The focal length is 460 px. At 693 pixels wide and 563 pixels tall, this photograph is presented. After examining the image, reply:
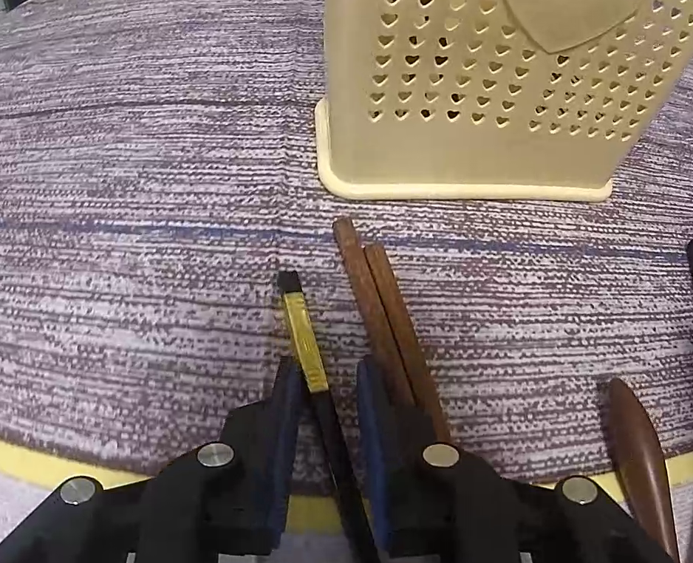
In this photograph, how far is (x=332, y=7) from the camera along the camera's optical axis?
10.7 cm

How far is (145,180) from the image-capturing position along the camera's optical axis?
165mm

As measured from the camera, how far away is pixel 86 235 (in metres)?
0.150

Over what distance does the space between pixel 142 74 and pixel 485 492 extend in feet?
0.771

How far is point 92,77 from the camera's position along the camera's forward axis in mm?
202

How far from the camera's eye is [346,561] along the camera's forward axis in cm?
10.3

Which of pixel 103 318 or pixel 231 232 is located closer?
pixel 103 318

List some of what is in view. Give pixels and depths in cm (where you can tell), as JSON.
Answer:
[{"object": "yellow band", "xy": [303, 336]}, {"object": "wooden spoon", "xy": [643, 454], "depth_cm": 10.9}, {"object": "cream perforated utensil holder", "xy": [513, 4], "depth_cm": 9.8}]

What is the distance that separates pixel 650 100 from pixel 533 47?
6.0 cm

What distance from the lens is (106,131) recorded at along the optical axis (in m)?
0.179

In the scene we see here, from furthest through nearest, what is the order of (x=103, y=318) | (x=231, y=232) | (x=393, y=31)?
(x=231, y=232), (x=103, y=318), (x=393, y=31)

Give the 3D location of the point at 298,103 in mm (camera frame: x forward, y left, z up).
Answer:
(193, 22, 80)

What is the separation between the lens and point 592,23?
0.334 feet

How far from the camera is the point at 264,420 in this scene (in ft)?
0.292

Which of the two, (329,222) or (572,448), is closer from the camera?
(572,448)

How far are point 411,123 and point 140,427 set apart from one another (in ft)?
0.414

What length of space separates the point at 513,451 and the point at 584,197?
113 millimetres

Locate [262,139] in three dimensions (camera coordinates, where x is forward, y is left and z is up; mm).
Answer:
(180, 35, 59)
